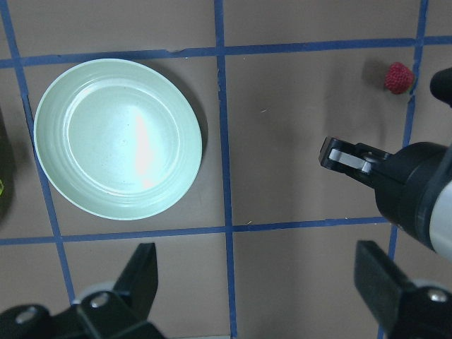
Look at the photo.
Which way should the camera pan to push the small red strawberry at 399,80 out of the frame as quickly as possible: right or left?

left

Suppose the image is mirrored across its vertical midline. Is the small red strawberry at 399,80 then left or right of centre?

left

